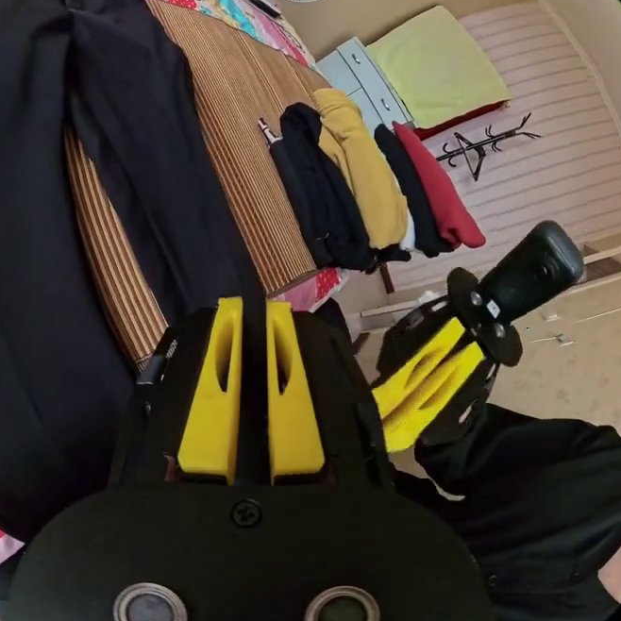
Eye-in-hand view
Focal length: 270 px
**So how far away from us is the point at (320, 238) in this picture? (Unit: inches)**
Looks like 20.6 in.

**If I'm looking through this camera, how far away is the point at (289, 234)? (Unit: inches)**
The point at (289, 234) sits about 19.5 in away.

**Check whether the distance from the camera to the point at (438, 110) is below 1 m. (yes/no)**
No

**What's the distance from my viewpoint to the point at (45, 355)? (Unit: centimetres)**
That's 14.9 cm.

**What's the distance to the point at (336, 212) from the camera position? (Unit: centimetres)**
The depth is 49.2 cm.

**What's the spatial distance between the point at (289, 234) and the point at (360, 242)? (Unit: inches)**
About 5.3 in.

